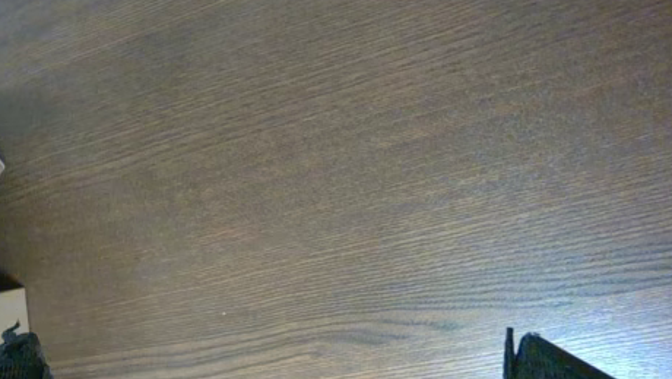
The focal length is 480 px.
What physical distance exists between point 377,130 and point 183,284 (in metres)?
0.189

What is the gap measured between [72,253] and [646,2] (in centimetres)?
45.6

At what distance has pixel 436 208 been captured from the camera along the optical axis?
1.122 feet

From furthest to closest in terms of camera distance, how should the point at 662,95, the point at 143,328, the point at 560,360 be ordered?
the point at 143,328, the point at 662,95, the point at 560,360

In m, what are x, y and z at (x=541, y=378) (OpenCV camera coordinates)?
(0.036, 0.033, 0.089)

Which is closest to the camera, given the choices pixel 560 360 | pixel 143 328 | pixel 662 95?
pixel 560 360

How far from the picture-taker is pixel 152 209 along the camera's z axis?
0.362m

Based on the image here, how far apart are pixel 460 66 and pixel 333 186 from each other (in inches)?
4.80

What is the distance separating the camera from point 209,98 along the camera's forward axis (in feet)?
1.177

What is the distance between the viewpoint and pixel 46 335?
1.216 ft

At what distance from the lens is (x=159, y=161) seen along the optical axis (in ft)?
1.189

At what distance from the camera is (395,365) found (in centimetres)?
34.4

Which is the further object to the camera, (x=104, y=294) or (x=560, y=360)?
(x=104, y=294)

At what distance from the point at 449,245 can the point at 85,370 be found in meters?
0.304

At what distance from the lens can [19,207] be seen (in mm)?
374

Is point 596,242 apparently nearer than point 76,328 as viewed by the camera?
Yes

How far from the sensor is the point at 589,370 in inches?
3.17

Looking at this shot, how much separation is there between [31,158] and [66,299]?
12.2cm

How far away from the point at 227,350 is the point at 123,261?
10.9 centimetres

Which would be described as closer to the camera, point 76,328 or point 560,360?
point 560,360

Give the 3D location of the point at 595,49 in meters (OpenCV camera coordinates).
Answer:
(0.171, -0.093, 0.333)

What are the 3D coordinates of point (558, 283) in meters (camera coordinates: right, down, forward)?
(0.147, 0.062, 0.334)

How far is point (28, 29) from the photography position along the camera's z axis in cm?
37.5
